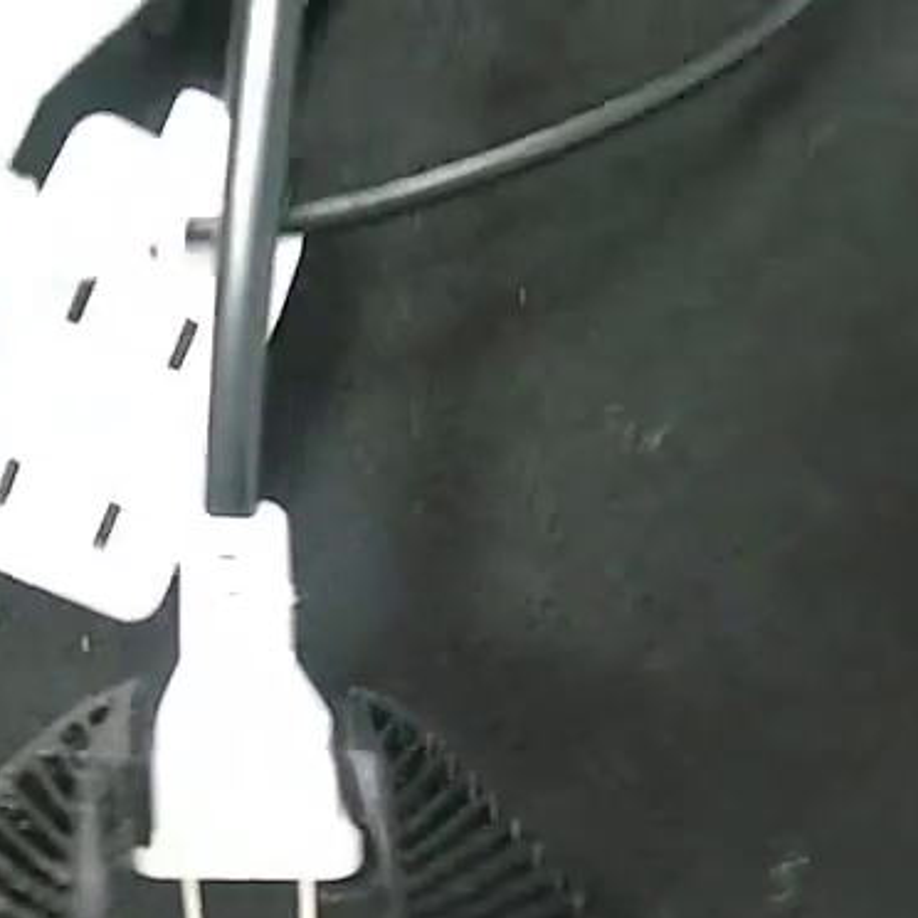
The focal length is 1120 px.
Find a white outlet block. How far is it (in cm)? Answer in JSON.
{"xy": [67, 457], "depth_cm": 12.3}
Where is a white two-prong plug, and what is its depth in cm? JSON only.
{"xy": [248, 808], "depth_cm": 11.1}
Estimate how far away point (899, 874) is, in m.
0.17
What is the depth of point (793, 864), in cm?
16.7
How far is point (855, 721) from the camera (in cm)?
16.2
